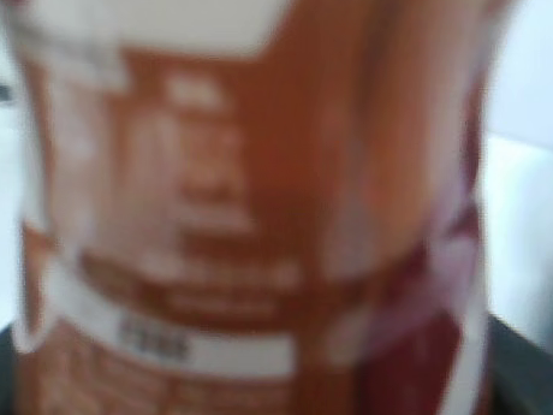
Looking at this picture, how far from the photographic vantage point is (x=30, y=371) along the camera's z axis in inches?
3.08

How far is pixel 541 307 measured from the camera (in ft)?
0.665

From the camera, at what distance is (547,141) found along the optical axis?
273 mm

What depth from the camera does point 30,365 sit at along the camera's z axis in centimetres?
8.0

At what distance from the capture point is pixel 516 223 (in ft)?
0.757

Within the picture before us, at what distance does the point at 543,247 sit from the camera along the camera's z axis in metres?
0.223

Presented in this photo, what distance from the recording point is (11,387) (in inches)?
2.94
